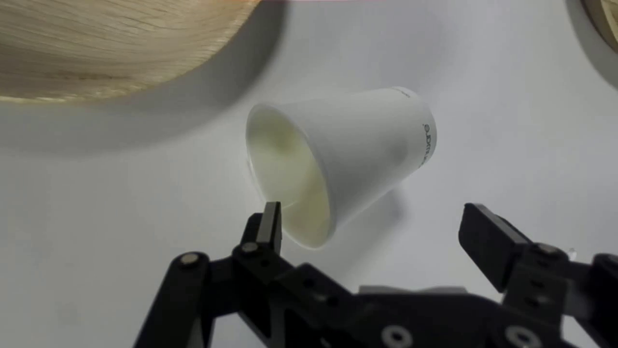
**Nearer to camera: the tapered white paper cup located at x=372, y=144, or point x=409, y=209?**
Between the tapered white paper cup located at x=372, y=144 and point x=409, y=209, the one that comes first in depth is the tapered white paper cup located at x=372, y=144.

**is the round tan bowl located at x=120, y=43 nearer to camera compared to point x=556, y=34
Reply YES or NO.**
YES.

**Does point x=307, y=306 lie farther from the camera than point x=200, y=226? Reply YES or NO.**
NO.

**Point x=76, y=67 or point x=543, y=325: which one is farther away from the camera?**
Looking at point x=76, y=67 and point x=543, y=325, the one further back is point x=76, y=67.

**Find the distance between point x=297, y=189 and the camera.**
From where the picture was taken, point x=297, y=189 is about 0.200m away.

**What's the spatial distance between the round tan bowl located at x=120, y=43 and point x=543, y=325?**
Between the round tan bowl located at x=120, y=43 and point x=543, y=325, the distance is 0.208m.

